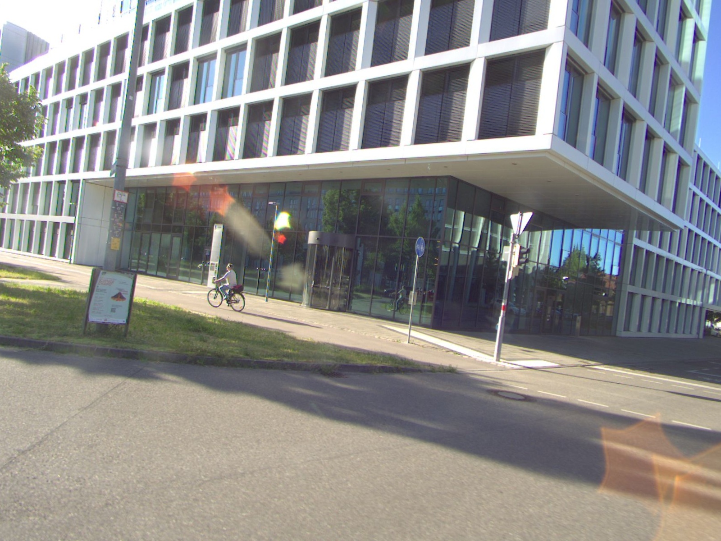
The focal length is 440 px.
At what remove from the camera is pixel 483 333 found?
20.7 metres

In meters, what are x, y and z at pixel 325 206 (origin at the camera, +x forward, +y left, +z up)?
(37.85, 3.07, 5.18)

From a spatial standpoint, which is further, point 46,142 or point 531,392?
point 46,142

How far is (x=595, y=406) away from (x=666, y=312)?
4026cm

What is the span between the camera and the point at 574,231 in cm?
2761

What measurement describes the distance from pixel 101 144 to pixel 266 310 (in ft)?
79.6

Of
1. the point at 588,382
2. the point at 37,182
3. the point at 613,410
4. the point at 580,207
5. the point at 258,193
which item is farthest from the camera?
the point at 37,182

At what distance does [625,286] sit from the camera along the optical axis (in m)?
33.6

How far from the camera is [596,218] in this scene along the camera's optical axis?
81.0ft

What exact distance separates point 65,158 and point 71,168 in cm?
194

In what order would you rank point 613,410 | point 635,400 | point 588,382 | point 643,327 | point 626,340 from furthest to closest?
point 643,327
point 626,340
point 588,382
point 635,400
point 613,410

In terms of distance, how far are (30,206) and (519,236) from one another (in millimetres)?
45434

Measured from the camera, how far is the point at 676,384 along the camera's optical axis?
12.8m

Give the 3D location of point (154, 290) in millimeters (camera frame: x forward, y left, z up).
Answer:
(21297, 10031, -941)

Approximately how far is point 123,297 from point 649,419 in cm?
905

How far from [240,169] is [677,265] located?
4108 centimetres

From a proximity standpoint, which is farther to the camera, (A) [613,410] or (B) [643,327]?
(B) [643,327]

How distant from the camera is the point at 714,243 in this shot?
50512 mm

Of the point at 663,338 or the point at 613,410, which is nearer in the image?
the point at 613,410

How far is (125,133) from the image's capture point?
7.70 m

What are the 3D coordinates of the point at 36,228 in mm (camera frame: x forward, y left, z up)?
(39254, 29270, 3676)

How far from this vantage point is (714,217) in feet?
164

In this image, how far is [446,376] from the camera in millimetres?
9157
